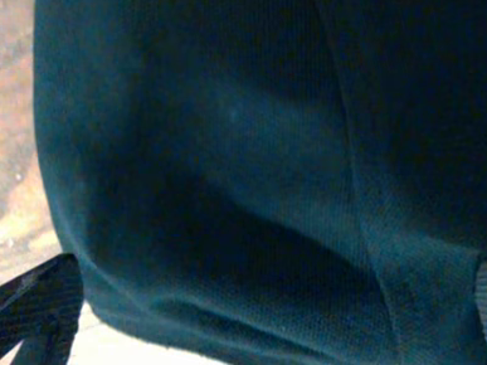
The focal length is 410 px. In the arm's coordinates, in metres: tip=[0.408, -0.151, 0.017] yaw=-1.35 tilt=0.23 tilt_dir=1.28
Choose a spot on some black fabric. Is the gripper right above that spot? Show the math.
Black fabric: pixel (359, 95)
Spot straight below the gripper: (279, 271)
Offset right in the image ≈ 0.016 m
Offset up in the image ≈ 0.043 m
Image right, in the arm's axes = (cos(yaw), sin(yaw)) = (cos(-1.35), sin(-1.35)) = (0.219, -0.976)
Image up, in the arm's axes = (-sin(yaw), cos(yaw)) = (0.976, 0.219)
Move = offset right × image right + offset up × image up = 0.016 × (0.219, -0.976) + 0.043 × (0.976, 0.219) = (0.045, -0.006) m
Goal = tip + move = (0.408, -0.151) + (0.045, -0.006) = (0.453, -0.157) m
Distance to move = √(0.045² + (-0.006)²) = 0.045 m
Lined up (within 0.02 m)? 0.045 ≥ 0.02, so no
